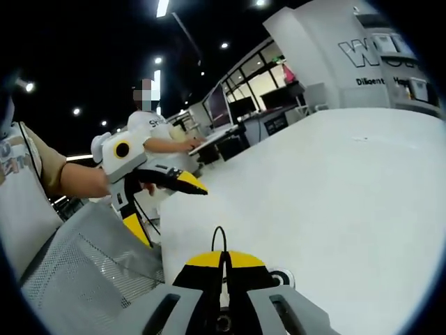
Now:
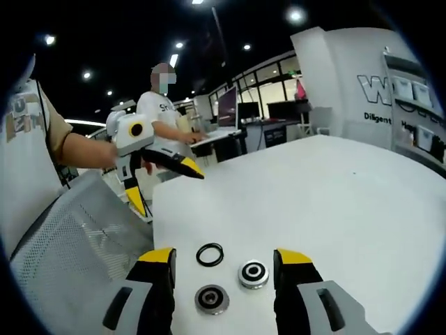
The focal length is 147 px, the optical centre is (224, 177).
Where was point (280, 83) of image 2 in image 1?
[267, 72]
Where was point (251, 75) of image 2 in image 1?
[237, 72]
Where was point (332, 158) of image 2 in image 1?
[338, 130]
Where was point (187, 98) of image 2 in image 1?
[181, 110]
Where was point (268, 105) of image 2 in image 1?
[261, 96]
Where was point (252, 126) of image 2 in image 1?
[250, 120]
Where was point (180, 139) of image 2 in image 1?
[180, 150]
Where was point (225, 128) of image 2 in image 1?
[221, 127]
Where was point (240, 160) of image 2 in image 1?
[243, 156]
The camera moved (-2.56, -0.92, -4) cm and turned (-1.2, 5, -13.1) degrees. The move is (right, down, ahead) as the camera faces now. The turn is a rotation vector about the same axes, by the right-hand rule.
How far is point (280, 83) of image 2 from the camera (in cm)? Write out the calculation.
In image 1: (267, 72)
Lens distortion: too large to triangulate
Depth: about 272.6 cm
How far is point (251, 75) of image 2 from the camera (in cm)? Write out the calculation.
In image 1: (237, 72)
Lens distortion: too large to triangulate
Depth: about 336.3 cm
